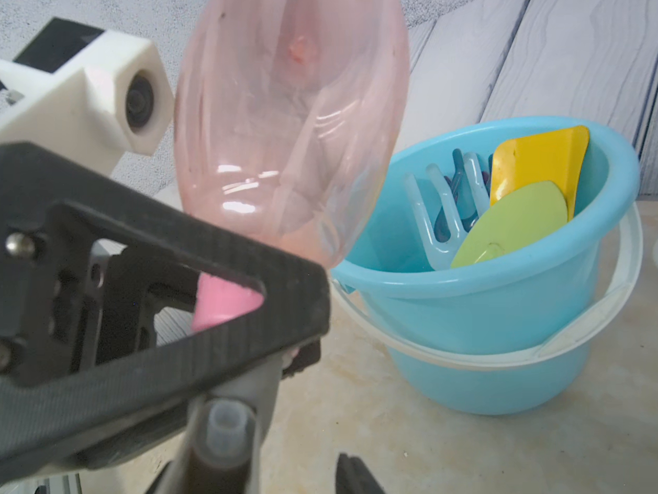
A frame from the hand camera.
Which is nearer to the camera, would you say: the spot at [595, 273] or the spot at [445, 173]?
the spot at [595, 273]
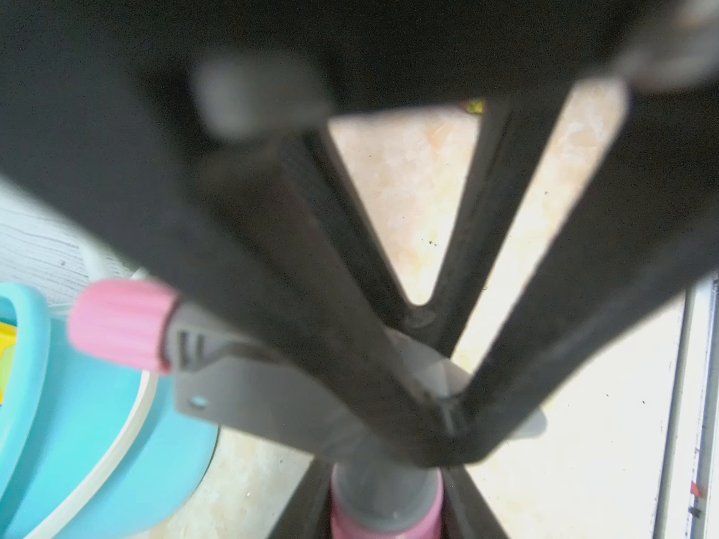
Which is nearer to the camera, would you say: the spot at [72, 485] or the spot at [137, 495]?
the spot at [72, 485]
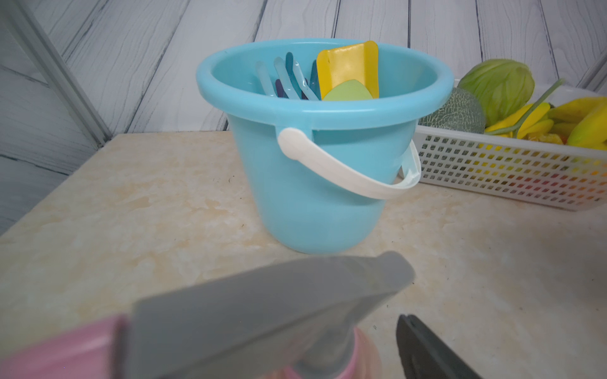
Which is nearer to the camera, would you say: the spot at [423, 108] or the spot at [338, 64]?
the spot at [423, 108]
